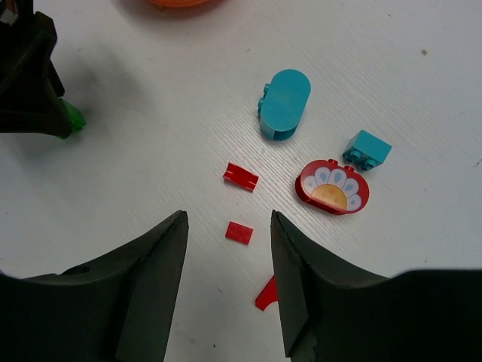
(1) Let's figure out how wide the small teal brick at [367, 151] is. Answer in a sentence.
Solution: That'd be about 0.035 metres.
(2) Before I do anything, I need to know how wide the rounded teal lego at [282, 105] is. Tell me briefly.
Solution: Just about 0.040 metres.
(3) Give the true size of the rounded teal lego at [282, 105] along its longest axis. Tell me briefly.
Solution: Roughly 0.069 metres at its longest.
